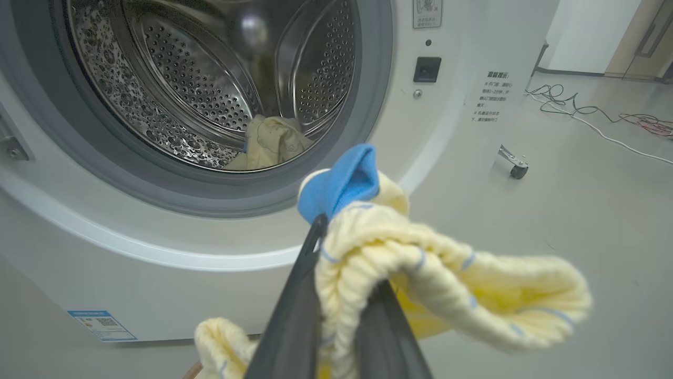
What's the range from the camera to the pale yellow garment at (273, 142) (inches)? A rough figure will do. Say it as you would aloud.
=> seventeen inches
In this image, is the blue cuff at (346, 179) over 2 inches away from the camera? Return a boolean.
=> true
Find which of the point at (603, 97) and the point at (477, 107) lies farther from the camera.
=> the point at (603, 97)
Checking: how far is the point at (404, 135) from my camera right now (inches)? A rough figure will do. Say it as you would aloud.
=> eleven inches
